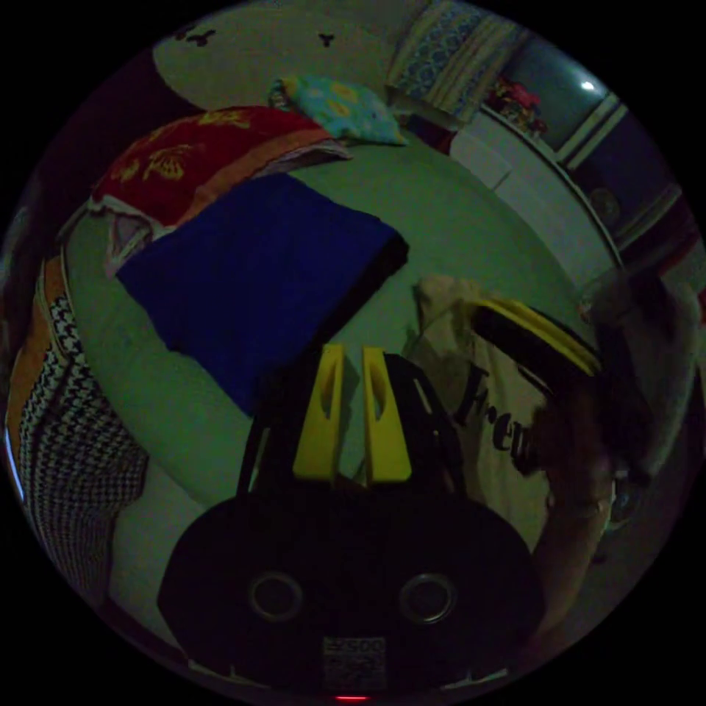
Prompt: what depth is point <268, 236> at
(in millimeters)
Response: 267 millimeters

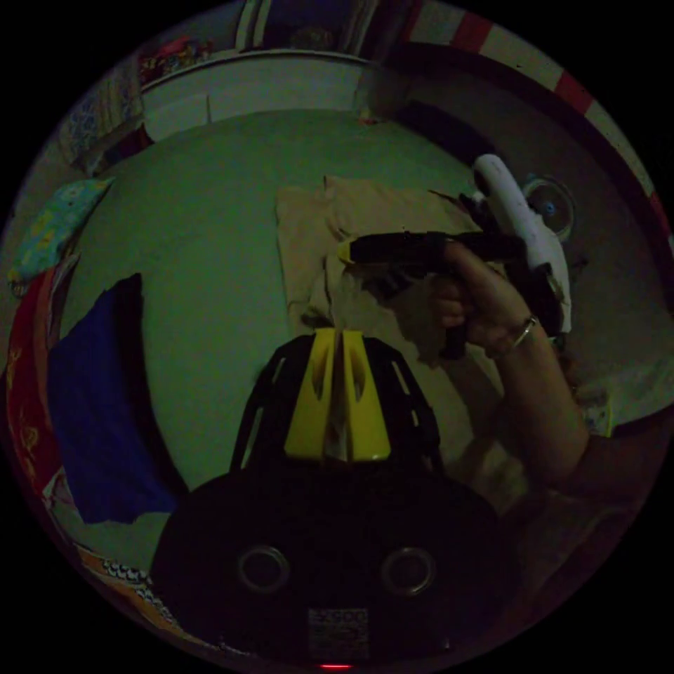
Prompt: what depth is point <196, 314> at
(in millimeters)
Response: 225 millimeters

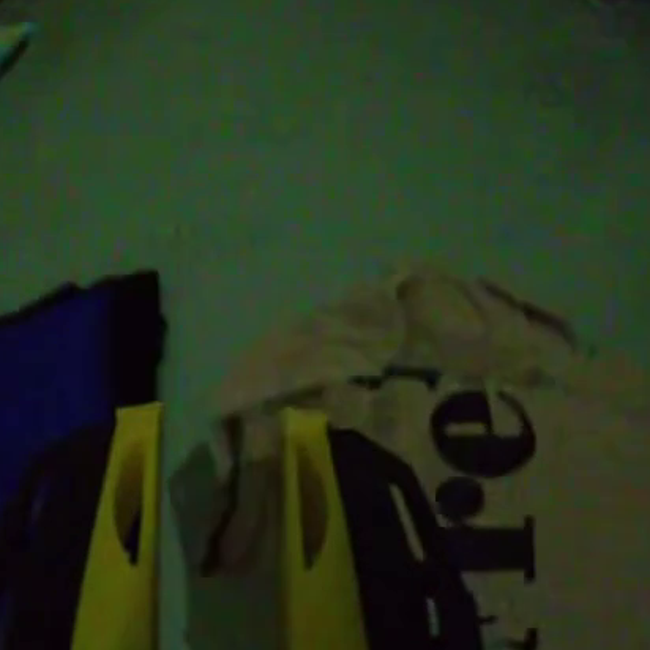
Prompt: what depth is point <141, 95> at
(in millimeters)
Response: 629 millimeters

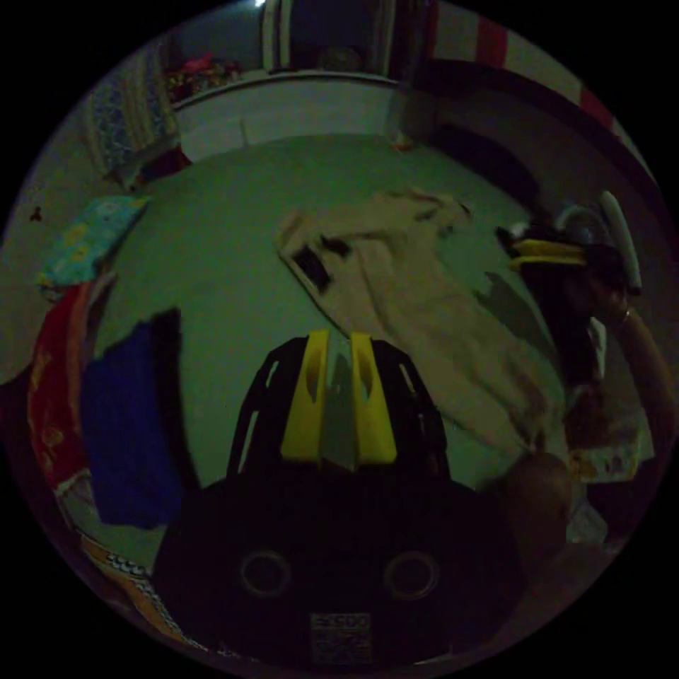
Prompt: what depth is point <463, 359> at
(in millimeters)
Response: 333 millimeters

